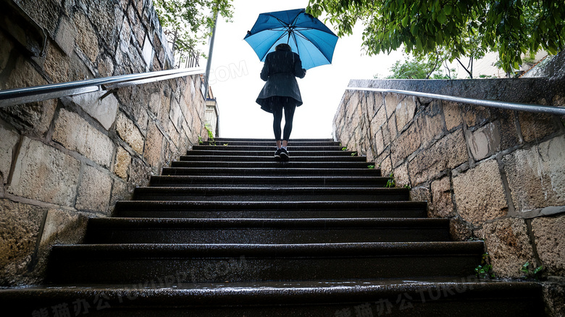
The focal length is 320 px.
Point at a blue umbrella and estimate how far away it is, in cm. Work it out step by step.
Position in the image: (293, 35)
Endpoints: (252, 27), (335, 46)
Size in pixels = sqrt((335 - 252)^2 + (46 - 27)^2) = 85 px
Actual size: about 119.7 cm
Distance = focal length * actual size / size in pixels = 320 * 119.7 / 85 = 450.6 cm
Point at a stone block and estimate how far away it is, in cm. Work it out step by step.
Position in the image: (59, 233)
Endpoints: (34, 271), (76, 212)
Size in pixels = sqrt((76 - 34)^2 + (271 - 212)^2) = 72 px
Actual size: about 46.9 cm
Distance = focal length * actual size / size in pixels = 320 * 46.9 / 72 = 208.4 cm
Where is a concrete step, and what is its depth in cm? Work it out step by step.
Position in the image: (261, 260)
Endpoints: (51, 263), (478, 260)
Size in pixels = sqrt((478 - 51)^2 + (263 - 260)^2) = 427 px
Actual size: about 277.3 cm
Distance = focal length * actual size / size in pixels = 320 * 277.3 / 427 = 207.8 cm
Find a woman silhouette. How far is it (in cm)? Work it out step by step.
Position in the image: (282, 93)
Endpoints: (280, 158), (282, 43)
Size in pixels = sqrt((282 - 280)^2 + (158 - 43)^2) = 115 px
Actual size: about 141.0 cm
Distance = focal length * actual size / size in pixels = 320 * 141.0 / 115 = 392.3 cm
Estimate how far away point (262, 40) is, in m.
4.53
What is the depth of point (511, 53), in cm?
215.4
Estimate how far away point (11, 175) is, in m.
1.75
